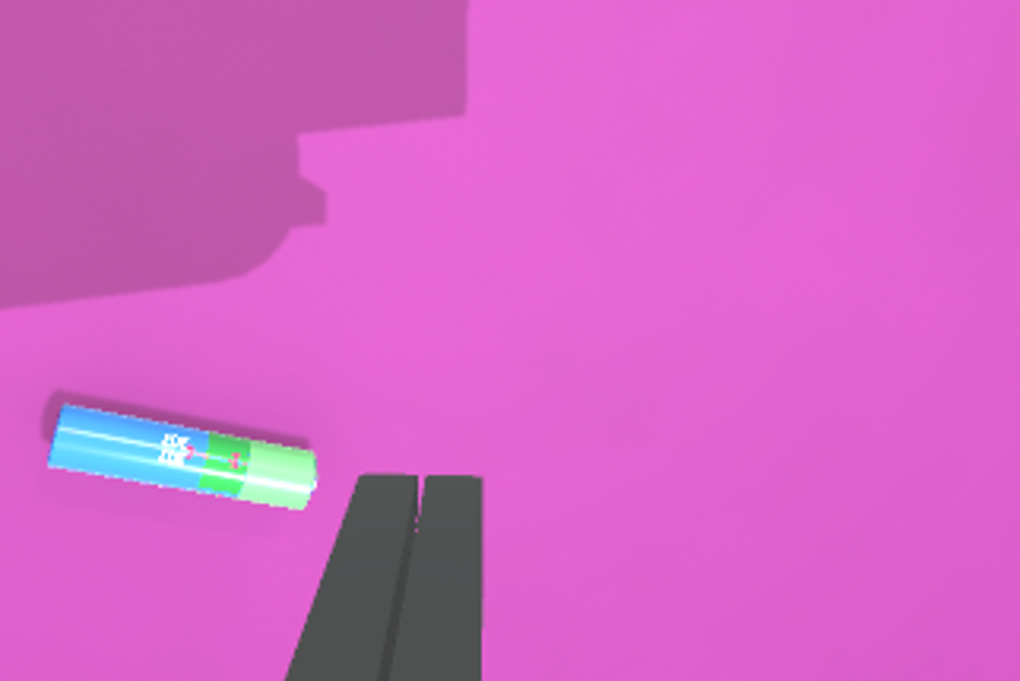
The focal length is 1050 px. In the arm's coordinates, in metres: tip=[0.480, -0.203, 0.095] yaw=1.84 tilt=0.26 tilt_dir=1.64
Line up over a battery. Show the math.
Battery: at (182, 457)
Spot straight below the gripper: (356, 273)
Error right in the picture ≈ -0.032 m
Error up in the picture ≈ -0.027 m
Picture right, in the arm's axes = (cos(yaw), sin(yaw)) = (cos(1.84), sin(1.84)) = (-0.266, 0.964)
Picture up, in the arm's axes = (-sin(yaw), cos(yaw)) = (-0.964, -0.266)
Move = error right * picture right + error up * picture up = -0.032 * (-0.266, 0.964) + (-0.027) * (-0.964, -0.266) = (0.035, -0.024) m
New position = tip + move = (0.480, -0.203) + (0.035, -0.024) = (0.515, -0.227) m
Length of the move = sqrt(0.035^2 + (-0.024)^2) = 0.042 m
Already lined up (within 0.02 m)? 0.042 >= 0.02, so no
